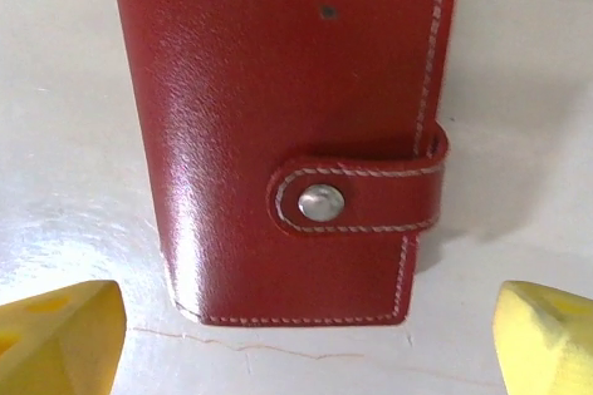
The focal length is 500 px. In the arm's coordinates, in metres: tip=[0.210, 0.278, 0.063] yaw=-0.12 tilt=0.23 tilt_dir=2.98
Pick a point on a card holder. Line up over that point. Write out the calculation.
Card holder: at (280, 118)
Going straight down, the gripper lands at: (332, 233)
Error right in the image ≈ -0.012 m
Error up in the image ≈ 0.028 m
Image right, in the arm's axes = (cos(yaw), sin(yaw)) = (cos(-0.12), sin(-0.12)) = (0.993, -0.120)
Image up, in the arm's axes = (-sin(yaw), cos(yaw)) = (0.120, 0.993)
Move = error right · image right + error up · image up = -0.012 · (0.993, -0.120) + 0.028 · (0.120, 0.993) = (-0.009, 0.029) m
Target = tip + move = (0.210, 0.278) + (-0.009, 0.029) = (0.201, 0.307) m
Distance to move = √((-0.009)² + 0.029²) = 0.030 m
Lined up before the move (within 0.02 m)? 0.030 ≥ 0.02, so no
